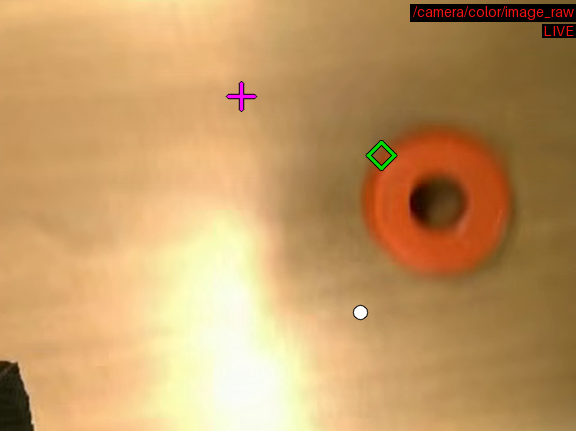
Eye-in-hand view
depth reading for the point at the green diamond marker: 20 centimetres.
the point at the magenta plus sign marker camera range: 20 centimetres.
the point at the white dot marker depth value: 21 centimetres.
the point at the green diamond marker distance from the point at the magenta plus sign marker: 5 centimetres.
